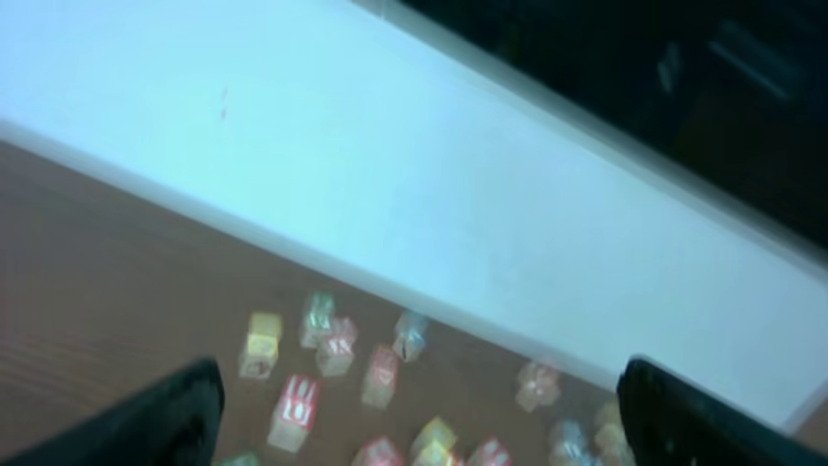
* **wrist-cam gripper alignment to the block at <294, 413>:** Left: 11cm and down: 23cm.
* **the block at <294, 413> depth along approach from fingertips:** 19cm.
